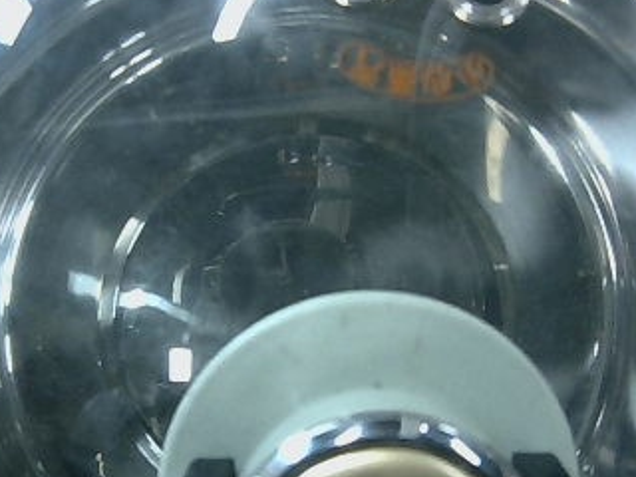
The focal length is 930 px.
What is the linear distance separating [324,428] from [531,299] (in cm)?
10.2

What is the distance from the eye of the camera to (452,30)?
0.210 m

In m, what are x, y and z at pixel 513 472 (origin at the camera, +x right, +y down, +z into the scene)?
(0.029, 0.035, 0.138)

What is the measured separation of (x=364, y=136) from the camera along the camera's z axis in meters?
0.226

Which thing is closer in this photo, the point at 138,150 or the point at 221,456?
the point at 221,456

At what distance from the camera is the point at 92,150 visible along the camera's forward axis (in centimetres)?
22.0

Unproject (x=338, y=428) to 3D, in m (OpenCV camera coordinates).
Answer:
(0.003, 0.028, 0.138)

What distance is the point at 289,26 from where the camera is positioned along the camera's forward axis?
213mm

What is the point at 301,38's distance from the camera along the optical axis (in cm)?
21.5

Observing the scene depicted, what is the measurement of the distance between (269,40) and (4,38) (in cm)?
5.8

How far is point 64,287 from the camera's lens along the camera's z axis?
22.9 centimetres

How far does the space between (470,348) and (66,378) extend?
0.384 feet

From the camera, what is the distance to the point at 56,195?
0.222 m

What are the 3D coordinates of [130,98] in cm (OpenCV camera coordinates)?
(-4.3, -3.2, 21.6)

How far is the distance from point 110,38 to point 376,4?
59 millimetres

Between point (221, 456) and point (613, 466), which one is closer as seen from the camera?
point (221, 456)

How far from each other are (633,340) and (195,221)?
111mm

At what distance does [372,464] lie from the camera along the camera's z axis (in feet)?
0.435

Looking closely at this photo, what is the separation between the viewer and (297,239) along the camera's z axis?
22.1 centimetres

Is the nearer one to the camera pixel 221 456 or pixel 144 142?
pixel 221 456

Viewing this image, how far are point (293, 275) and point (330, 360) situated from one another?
0.065 m
